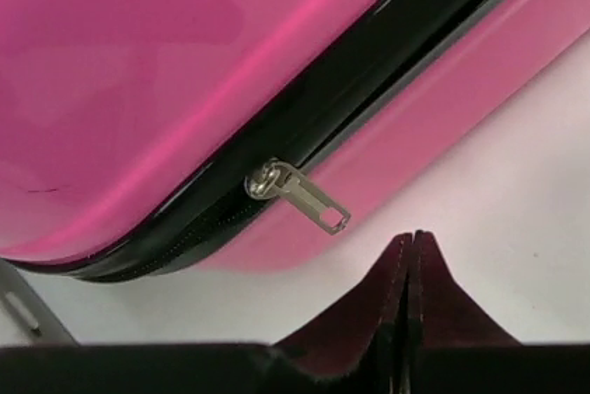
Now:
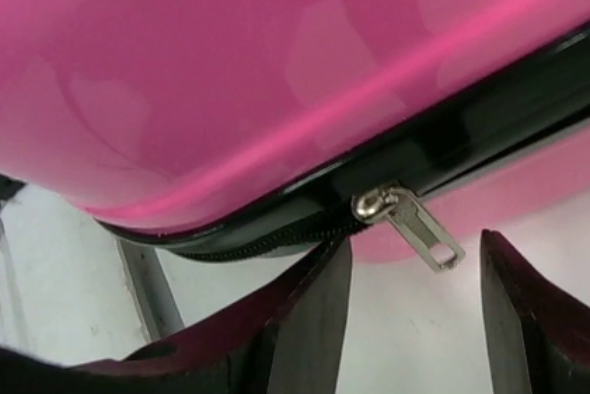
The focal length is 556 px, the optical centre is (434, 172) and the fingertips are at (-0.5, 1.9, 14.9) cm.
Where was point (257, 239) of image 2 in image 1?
[176, 235]
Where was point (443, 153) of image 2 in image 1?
[304, 123]
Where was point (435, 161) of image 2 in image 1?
[300, 132]
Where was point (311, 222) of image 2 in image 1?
[218, 208]
